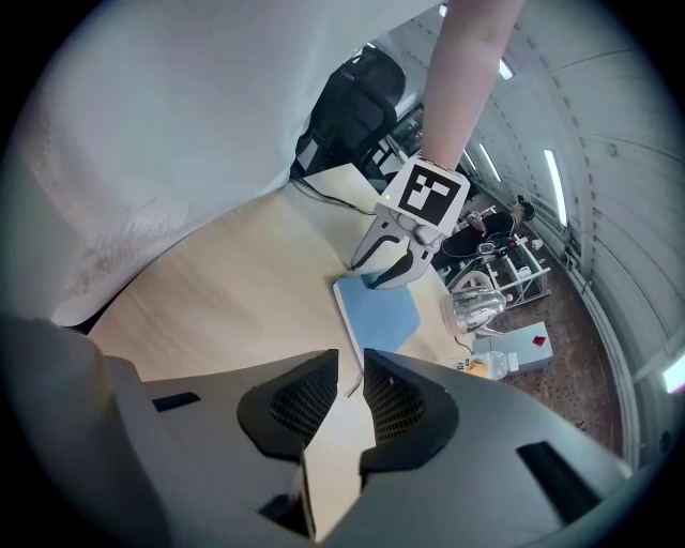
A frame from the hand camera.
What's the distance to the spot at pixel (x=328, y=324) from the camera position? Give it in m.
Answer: roughly 0.212 m
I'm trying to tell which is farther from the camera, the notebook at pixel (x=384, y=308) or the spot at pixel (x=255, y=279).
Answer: the notebook at pixel (x=384, y=308)
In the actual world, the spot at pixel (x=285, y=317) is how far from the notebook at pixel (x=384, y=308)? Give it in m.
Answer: roughly 0.180 m
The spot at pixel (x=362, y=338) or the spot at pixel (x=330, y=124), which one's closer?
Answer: the spot at pixel (x=362, y=338)
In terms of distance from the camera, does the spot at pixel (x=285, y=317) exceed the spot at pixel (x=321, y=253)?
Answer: no
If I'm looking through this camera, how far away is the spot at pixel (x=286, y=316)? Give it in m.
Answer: roughly 0.180 m
